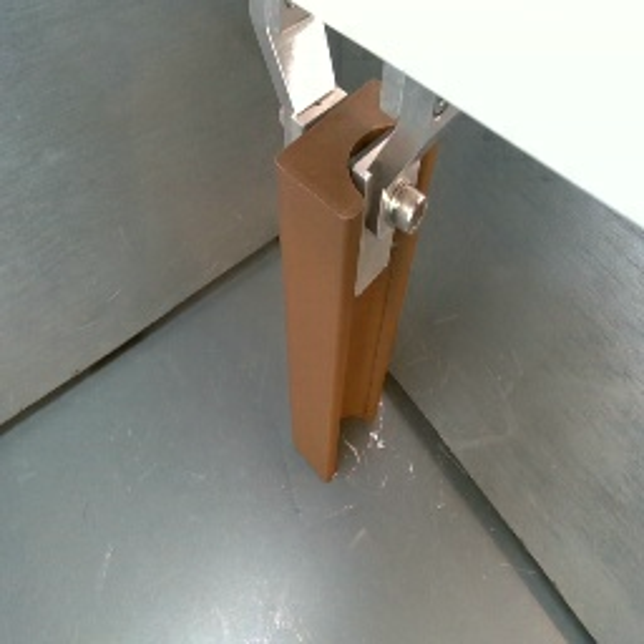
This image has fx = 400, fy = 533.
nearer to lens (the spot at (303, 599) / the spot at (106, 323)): The spot at (303, 599).
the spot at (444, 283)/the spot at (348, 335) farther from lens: The spot at (444, 283).
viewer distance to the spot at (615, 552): 17.7 cm.
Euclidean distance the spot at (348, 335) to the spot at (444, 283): 9.5 cm.
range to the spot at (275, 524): 21.5 cm.
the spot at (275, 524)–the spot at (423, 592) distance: 8.1 cm.
